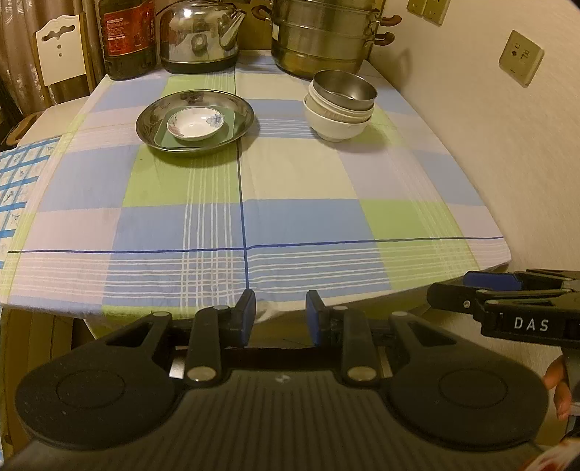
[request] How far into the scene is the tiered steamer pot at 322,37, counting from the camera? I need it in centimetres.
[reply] 52.0
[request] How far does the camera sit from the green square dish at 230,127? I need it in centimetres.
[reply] 46.1
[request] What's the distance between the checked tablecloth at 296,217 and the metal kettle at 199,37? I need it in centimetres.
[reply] 54.7
